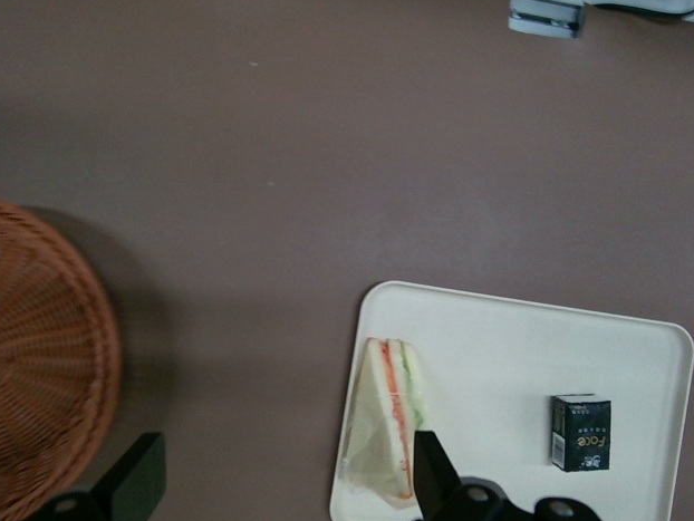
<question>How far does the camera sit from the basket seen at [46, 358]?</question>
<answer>39.5 cm.</answer>
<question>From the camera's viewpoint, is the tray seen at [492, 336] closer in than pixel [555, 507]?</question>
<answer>No.</answer>
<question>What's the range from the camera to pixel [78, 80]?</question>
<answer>41.2 cm.</answer>
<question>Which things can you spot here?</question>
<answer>I can see a white tray, a wedge of sandwich, a small dark box, a round woven basket, black gripper fingers and part of a white device.</answer>
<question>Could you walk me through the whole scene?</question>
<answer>A plain brownish-grey surface fills most of the view, with a round woven basket partly visible at the left. At the lower right is a white tray with a sandwich wedge and a small dark box on it. Black gripper parts reach in from the bottom edge, and part of a white device shows at the top right.</answer>
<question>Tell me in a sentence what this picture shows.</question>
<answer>It shows a gripper's view looking down at a sandwich and a small dark box on a white tray, with a woven basket off to the left.</answer>
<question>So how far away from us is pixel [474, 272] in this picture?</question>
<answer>45.3 cm.</answer>
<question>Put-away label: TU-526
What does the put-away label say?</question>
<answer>The put-away label says TU-526.</answer>
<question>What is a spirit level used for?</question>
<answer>It is used to check whether a surface is perfectly horizontal or vertical.</answer>
